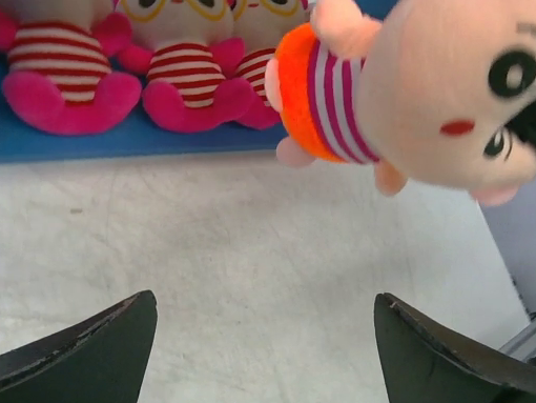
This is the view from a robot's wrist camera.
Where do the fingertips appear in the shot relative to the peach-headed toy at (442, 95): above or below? The fingertips appear below the peach-headed toy at (442, 95) in the shot.
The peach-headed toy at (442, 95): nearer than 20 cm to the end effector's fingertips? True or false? true
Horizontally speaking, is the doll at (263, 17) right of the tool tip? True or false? false
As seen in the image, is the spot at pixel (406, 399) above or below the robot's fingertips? The spot at pixel (406, 399) appears below the robot's fingertips in the image.
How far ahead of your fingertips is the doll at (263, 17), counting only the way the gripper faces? About 43.6 cm, forward only.
